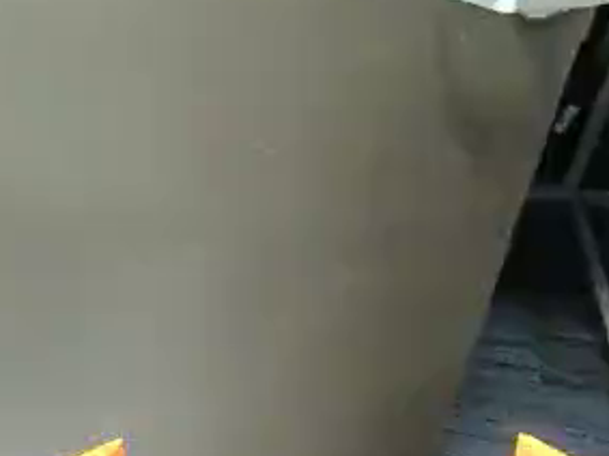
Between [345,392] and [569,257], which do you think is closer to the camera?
[345,392]

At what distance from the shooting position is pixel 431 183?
0.537 meters

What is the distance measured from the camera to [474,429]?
1.197 metres

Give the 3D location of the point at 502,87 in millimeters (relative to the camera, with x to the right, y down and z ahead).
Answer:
(186, -128, 513)

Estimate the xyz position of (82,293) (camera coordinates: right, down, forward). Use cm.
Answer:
(-18.5, 5.6, 42.3)

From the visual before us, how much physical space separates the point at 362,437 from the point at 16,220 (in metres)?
0.583

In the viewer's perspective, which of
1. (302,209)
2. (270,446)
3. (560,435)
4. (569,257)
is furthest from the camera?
(569,257)

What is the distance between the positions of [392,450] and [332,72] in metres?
0.650

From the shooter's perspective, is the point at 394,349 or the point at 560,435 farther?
the point at 560,435

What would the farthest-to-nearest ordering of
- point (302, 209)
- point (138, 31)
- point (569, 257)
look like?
point (569, 257), point (302, 209), point (138, 31)

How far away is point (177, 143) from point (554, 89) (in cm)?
38.2

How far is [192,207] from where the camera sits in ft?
1.412

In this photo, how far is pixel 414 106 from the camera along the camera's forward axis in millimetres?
479

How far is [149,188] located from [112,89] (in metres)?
0.075

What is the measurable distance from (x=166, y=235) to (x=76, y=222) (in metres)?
0.070

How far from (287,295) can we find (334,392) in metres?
0.206

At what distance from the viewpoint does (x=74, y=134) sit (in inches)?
14.36

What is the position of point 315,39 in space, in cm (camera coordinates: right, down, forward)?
(0.8, -13.4, 40.8)

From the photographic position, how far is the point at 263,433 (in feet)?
2.069

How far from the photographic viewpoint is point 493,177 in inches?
22.58

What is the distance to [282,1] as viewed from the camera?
0.385 meters

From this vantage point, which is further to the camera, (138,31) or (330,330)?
(330,330)

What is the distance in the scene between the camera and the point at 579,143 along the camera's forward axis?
2.000 meters
